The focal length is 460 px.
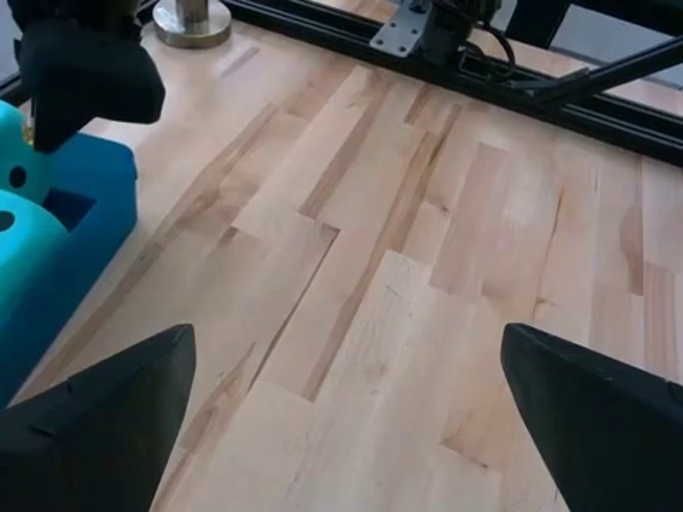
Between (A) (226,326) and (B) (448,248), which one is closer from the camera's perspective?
(A) (226,326)

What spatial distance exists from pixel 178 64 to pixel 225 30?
0.084 meters

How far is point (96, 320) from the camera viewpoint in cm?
32.5

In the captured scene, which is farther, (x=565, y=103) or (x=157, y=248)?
(x=565, y=103)

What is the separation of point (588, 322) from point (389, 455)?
0.691ft

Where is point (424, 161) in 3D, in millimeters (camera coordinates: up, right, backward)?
(99, 86, -490)

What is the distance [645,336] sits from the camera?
0.394m

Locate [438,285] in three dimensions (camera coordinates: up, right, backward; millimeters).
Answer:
(-25, 81, -393)

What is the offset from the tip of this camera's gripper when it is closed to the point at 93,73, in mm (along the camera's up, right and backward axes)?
(104, -117, -94)

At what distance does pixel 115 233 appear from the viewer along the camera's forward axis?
351 millimetres

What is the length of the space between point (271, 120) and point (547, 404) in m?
0.455

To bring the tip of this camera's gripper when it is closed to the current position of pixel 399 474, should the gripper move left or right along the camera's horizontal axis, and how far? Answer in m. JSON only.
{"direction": "right", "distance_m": 0.034}

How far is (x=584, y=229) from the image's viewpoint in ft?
1.519

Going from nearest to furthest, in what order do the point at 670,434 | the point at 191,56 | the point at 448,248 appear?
the point at 670,434, the point at 448,248, the point at 191,56

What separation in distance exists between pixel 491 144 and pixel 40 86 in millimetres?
449

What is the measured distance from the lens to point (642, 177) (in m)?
0.531

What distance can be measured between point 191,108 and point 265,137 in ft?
0.298

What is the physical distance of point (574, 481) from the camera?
3.38 inches

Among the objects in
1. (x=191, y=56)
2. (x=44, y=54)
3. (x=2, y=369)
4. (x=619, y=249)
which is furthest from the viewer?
(x=191, y=56)

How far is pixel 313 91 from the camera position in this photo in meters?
0.541

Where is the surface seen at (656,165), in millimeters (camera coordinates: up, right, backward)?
(103, 359, -549)

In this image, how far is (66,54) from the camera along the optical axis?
0.196 metres

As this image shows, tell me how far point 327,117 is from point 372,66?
0.129m

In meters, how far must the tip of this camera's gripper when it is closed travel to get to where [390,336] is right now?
0.252

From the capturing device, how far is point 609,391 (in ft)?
0.253

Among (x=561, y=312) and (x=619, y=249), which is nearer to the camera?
(x=561, y=312)

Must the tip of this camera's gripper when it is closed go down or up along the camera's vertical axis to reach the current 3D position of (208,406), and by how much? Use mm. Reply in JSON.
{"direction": "down", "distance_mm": 80}
